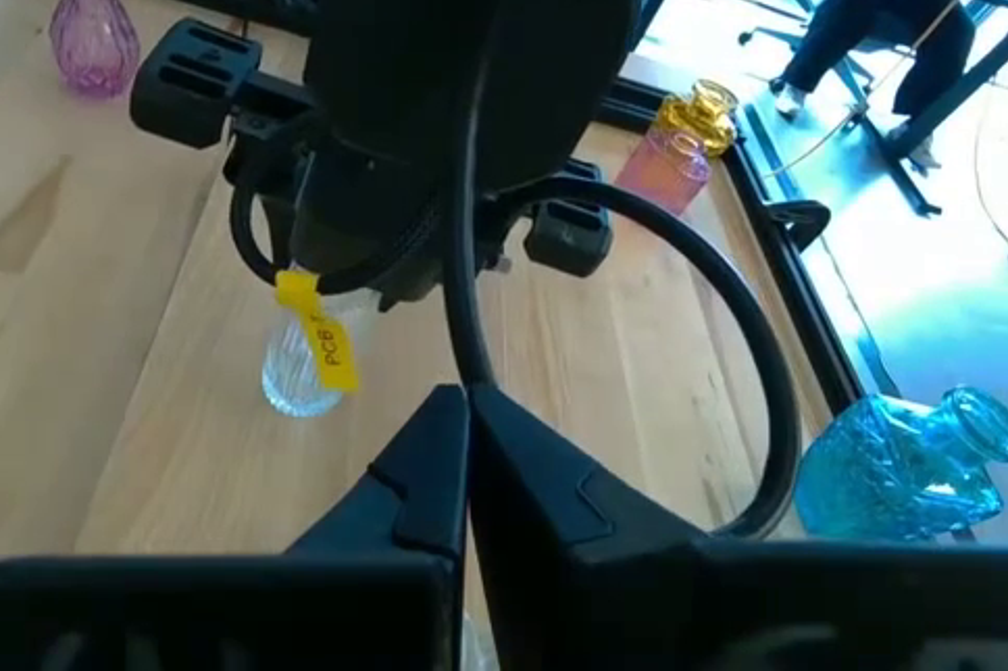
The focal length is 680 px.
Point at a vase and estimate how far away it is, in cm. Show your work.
Pixel: (92, 36)
Edges: (51, 21), (122, 7)
Size in the image = √((122 − 51)² + (21 − 7)²) = 72 px
True size ≈ 4.9 cm
Distance = focal length × true size ÷ size in the image = 680 × 4.9 ÷ 72 = 46.3 cm
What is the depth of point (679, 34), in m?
3.280
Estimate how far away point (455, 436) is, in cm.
8.3
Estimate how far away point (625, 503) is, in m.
0.067
